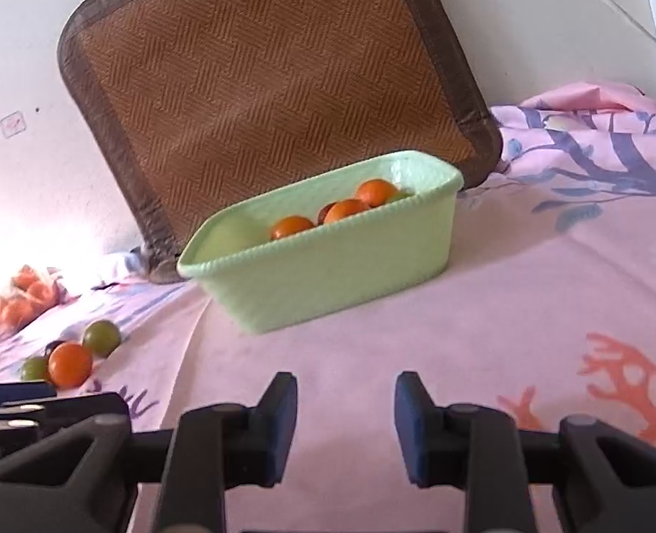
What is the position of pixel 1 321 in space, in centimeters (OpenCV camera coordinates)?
(-36.4, 6.2, 51.9)

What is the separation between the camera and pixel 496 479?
0.229 ft

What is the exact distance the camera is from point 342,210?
1.164 feet

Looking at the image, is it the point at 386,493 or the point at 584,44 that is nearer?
the point at 386,493

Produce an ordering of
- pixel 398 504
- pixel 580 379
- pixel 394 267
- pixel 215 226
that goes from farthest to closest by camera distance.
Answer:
pixel 215 226 → pixel 394 267 → pixel 580 379 → pixel 398 504

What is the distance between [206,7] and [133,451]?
0.506 meters

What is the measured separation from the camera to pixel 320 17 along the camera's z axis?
49.3cm

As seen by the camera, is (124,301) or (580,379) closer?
(580,379)

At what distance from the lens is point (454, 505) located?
15.7cm

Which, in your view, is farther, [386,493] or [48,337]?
[48,337]

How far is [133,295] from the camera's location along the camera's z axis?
1.637 ft

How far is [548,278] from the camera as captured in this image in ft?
0.859

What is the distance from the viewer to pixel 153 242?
577mm

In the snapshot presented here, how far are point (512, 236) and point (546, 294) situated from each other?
0.083 metres

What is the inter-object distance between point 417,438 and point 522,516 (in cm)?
3.6

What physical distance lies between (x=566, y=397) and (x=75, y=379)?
0.292 m

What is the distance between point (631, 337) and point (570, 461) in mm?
146

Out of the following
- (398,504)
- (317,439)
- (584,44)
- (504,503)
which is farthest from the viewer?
(584,44)

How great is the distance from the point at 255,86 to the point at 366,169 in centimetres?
16.7

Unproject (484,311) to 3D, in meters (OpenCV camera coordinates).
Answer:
(0.076, 0.022, 0.255)

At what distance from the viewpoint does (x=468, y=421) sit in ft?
0.305

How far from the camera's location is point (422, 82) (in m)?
0.510

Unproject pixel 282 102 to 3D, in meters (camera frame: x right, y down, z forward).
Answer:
(-0.046, -0.164, 0.521)
